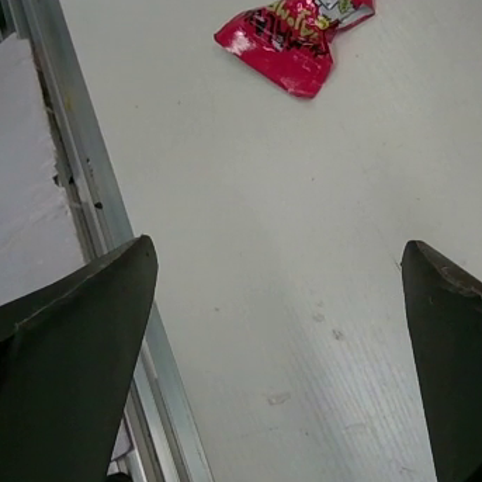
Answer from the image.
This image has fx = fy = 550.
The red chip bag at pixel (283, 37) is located 25.3 centimetres from the end effector's fingertips.
